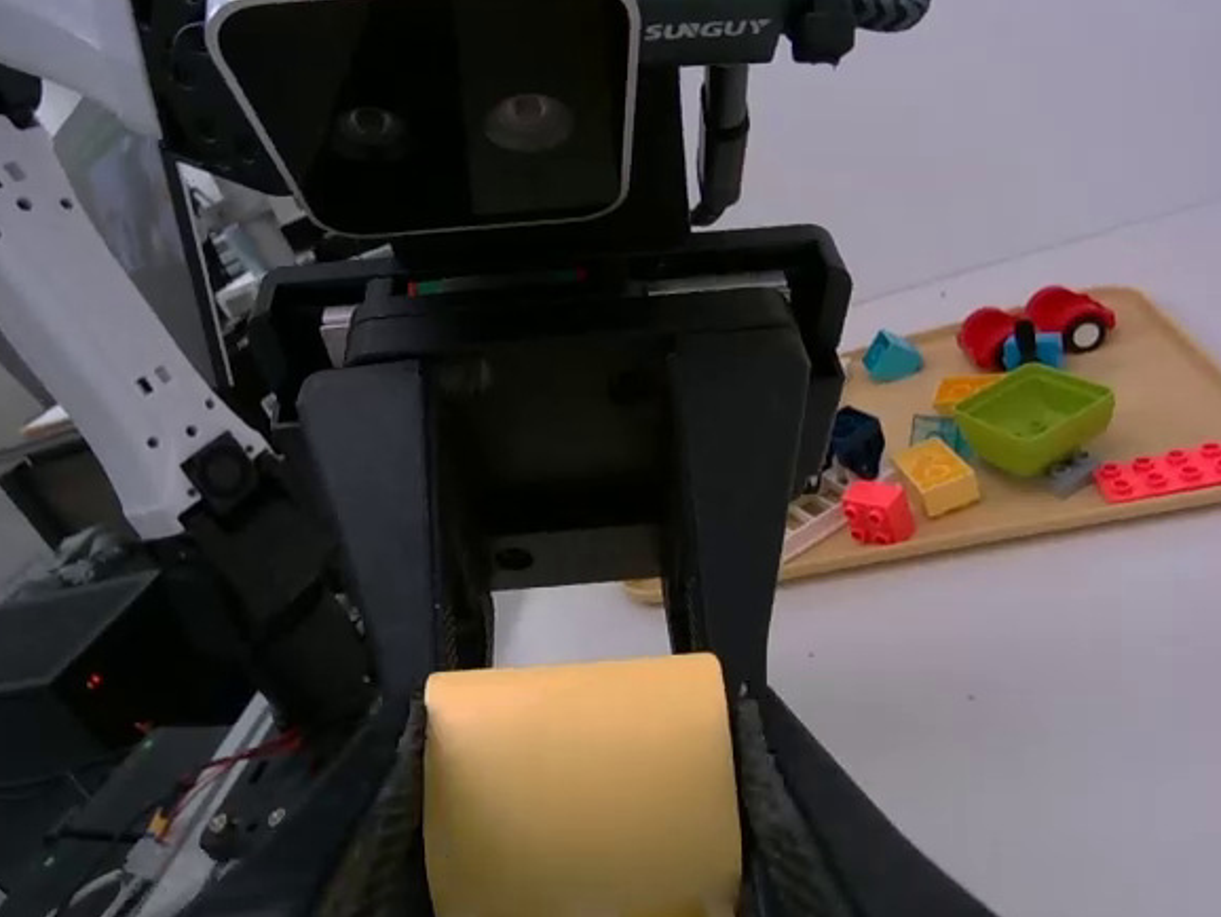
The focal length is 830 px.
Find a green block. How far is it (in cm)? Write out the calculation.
Pixel: (1029, 419)
Edge pixels: (976, 452), (1094, 382)
Apparent span = √((1094 - 976)² + (452 - 382)²) = 137 px
Actual span ≈ 7.4 cm
Distance = focal length · actual span / apparent span = 830 · 7.4 / 137 = 44.8 cm
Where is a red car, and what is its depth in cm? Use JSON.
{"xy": [1072, 313], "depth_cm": 57.1}
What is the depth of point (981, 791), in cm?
34.1
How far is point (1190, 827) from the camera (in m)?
0.30
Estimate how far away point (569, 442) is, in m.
0.14
